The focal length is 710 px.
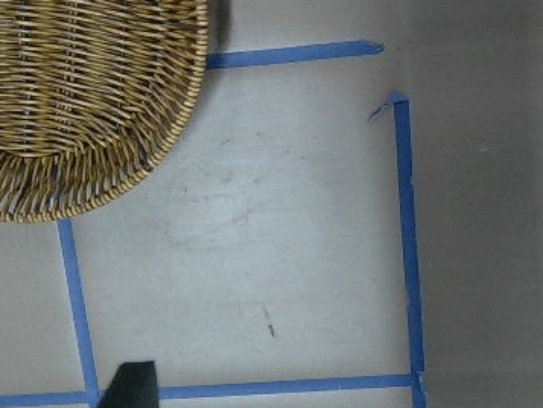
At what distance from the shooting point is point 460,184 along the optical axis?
45.6 centimetres

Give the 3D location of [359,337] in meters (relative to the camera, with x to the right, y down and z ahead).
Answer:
(0.061, 0.091, 0.495)

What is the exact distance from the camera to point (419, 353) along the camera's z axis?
1.622 feet

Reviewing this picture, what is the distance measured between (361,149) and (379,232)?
57 mm

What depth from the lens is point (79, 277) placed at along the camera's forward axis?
50.4 centimetres

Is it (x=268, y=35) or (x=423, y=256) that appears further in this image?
(x=423, y=256)

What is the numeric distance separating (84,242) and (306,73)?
19.1 centimetres

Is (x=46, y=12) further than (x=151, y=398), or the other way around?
(x=46, y=12)

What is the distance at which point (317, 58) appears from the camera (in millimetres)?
441

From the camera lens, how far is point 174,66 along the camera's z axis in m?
0.43

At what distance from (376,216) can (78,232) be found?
20.2 centimetres

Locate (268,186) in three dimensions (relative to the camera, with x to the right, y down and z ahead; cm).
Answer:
(-0.2, -1.2, 47.0)

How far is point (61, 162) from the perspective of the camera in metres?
0.47

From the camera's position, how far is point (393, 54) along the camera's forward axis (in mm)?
436

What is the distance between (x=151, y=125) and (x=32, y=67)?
8.6cm

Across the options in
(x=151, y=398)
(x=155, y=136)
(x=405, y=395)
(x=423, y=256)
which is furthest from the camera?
(x=405, y=395)

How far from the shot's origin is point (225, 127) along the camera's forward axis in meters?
0.46

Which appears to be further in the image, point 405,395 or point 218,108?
point 405,395

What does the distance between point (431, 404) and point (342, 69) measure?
0.24 meters

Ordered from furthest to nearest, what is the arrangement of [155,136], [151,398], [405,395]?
[405,395], [155,136], [151,398]

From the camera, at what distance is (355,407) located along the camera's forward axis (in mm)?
511

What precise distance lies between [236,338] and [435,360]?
0.14 metres

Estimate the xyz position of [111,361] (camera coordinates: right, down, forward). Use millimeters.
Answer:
(-113, 111, 521)
